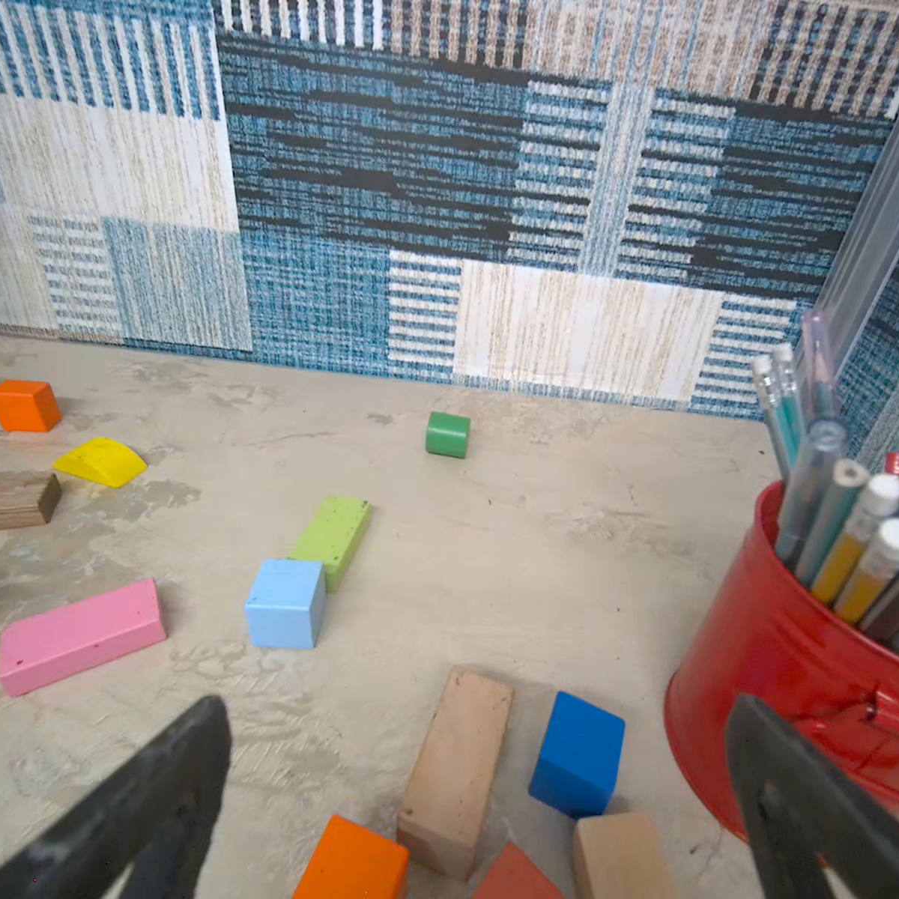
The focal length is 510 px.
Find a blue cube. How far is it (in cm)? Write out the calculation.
Position in the image: (580, 751)
Edge pixels: (542, 747), (618, 769)
Span in pixels = √((618 - 542)² + (769 - 747)²) = 79 px
True span ≈ 3.0 cm
Depth = focal length × true span / span in pixels = 510 × 3.0 / 79 = 19.4 cm
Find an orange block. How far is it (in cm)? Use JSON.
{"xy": [351, 859], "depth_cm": 16.6}
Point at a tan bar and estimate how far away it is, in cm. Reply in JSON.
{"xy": [452, 766], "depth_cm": 19.2}
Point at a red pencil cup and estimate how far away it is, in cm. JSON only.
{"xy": [861, 683], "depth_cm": 15.5}
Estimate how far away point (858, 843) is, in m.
0.064
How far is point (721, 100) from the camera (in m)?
0.416
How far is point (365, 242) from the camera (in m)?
0.482
